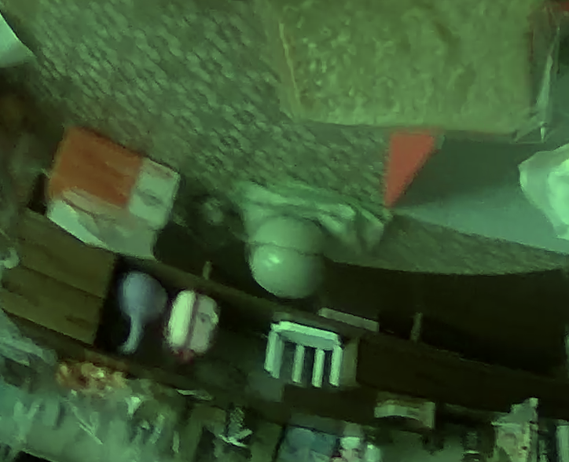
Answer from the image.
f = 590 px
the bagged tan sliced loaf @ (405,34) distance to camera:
0.13 m.
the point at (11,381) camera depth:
1.63 m.
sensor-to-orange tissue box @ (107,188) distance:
0.58 m.
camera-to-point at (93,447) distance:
1.76 m.
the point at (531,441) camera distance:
2.17 m.
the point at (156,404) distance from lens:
1.69 m.
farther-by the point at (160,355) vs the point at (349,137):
1.31 m.
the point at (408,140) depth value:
0.39 m.
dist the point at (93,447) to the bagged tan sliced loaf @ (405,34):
1.92 m.
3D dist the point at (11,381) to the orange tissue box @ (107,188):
1.35 m.
